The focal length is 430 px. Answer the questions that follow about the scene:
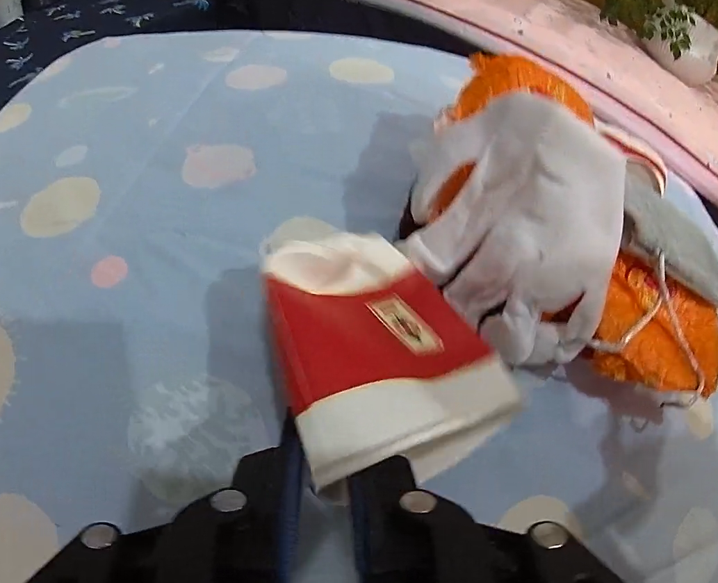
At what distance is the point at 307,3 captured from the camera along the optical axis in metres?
0.478

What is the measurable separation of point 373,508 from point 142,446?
9.6 cm

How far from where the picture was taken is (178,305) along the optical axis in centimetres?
16.6

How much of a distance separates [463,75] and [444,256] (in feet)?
0.854

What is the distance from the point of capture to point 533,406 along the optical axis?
16.3 centimetres

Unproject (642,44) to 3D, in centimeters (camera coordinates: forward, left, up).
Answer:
(58.2, -55.3, 47.2)

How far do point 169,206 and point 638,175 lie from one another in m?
0.278

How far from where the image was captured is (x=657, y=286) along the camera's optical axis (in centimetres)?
16.9

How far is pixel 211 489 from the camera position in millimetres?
127

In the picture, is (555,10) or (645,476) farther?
(555,10)

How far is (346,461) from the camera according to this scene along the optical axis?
0.094 m

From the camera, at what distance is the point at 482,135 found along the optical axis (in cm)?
15.2

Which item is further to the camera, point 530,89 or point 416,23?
point 416,23

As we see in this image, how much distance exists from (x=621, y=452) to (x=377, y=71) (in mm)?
309

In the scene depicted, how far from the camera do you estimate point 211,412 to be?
0.143m

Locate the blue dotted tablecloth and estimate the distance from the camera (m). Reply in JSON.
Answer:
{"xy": [44, 288], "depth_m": 0.160}

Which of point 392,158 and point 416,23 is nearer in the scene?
point 392,158

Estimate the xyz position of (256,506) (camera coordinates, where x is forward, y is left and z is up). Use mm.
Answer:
(76, 20, -43)
